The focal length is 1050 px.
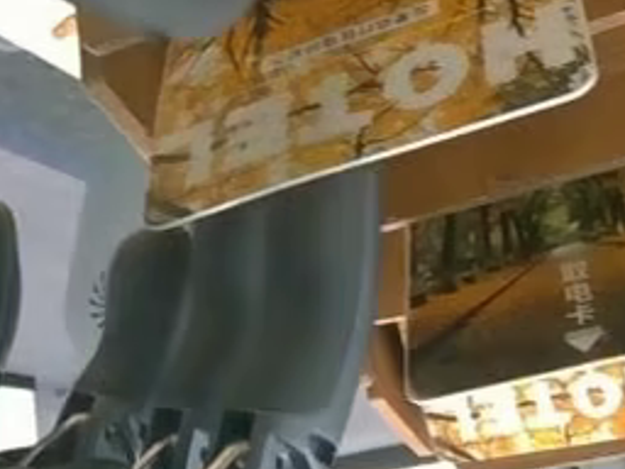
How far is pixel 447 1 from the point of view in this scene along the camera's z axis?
0.404 feet

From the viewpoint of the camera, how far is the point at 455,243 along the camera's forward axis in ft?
0.548

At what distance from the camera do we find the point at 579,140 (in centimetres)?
16.3

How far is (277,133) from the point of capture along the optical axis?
0.121m

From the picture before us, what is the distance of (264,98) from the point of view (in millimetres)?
126

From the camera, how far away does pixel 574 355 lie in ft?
0.472

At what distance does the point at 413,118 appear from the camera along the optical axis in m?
0.114

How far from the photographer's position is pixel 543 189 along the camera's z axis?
0.166m
